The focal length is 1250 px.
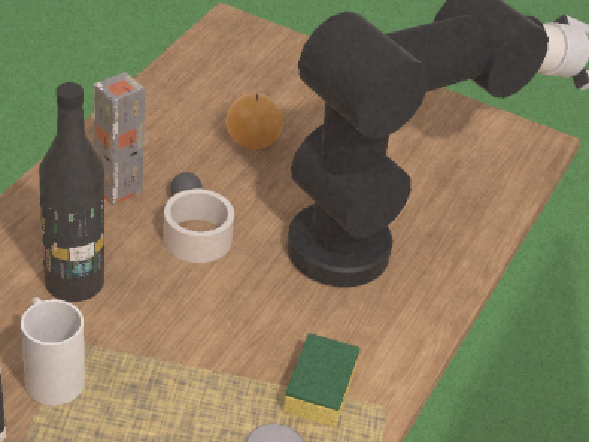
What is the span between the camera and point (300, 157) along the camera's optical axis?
1.580 m

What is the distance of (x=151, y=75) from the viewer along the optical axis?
6.338 ft

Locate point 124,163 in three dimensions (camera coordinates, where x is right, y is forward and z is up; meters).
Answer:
(-0.227, 1.668, 0.077)

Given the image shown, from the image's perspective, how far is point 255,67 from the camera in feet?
6.475

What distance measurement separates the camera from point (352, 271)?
161.0cm

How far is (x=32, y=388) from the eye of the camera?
143.2 centimetres

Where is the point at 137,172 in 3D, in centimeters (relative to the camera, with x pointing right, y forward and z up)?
(-21.3, 169.8, 6.6)

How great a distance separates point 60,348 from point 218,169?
0.482 m

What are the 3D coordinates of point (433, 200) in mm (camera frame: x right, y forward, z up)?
(196, 1779, 29)

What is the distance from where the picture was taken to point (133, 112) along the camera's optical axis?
162.2 centimetres

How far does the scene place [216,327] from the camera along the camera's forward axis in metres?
1.557

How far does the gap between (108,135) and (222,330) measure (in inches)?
11.87

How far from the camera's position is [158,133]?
5.998 ft

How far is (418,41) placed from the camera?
1505mm
